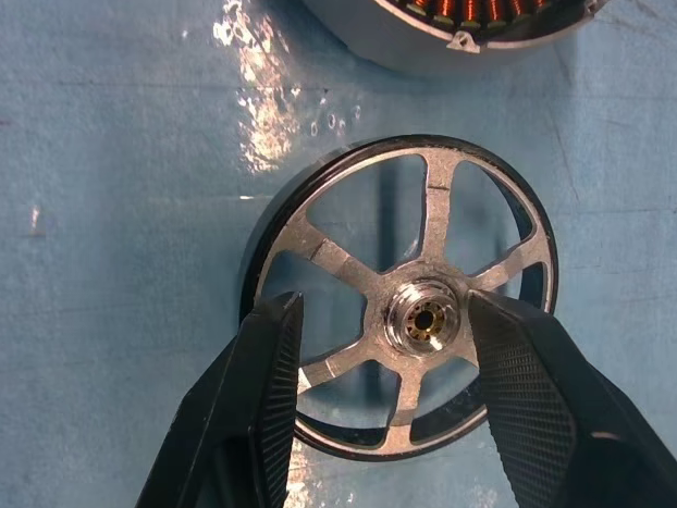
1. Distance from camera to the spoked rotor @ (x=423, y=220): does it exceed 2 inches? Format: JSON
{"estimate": true}
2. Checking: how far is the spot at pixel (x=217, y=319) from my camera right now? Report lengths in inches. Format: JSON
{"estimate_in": 5}
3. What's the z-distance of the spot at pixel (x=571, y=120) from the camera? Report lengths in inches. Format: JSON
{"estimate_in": 6}
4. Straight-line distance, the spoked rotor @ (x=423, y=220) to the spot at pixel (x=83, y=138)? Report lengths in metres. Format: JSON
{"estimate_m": 0.09}
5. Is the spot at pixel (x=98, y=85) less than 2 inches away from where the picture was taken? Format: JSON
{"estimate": false}
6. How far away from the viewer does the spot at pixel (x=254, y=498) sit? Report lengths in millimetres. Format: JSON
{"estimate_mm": 63}
